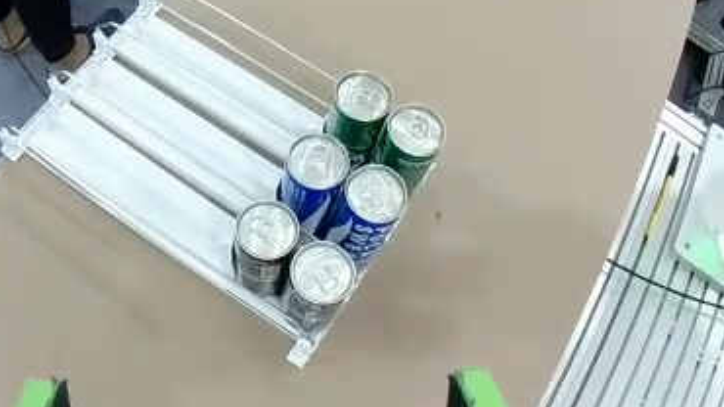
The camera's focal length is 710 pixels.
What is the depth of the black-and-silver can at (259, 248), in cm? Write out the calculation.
Physical span ≈ 4.8 cm
Opposite edges: (233, 248), (294, 248)
Apparent span = 294 − 233 = 61 px
Depth = focal length × physical span / apparent span = 710 × 4.8 / 61 = 55.9 cm
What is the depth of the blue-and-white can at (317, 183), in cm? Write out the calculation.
Physical span ≈ 4.9 cm
Opposite edges: (284, 169), (340, 193)
Apparent span = √((340 − 284)² + (193 − 169)²) = 61 px
Depth = focal length × physical span / apparent span = 710 × 4.9 / 61 = 57.0 cm
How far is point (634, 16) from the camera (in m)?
0.855
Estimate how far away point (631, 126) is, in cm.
77.7
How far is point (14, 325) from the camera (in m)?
0.639
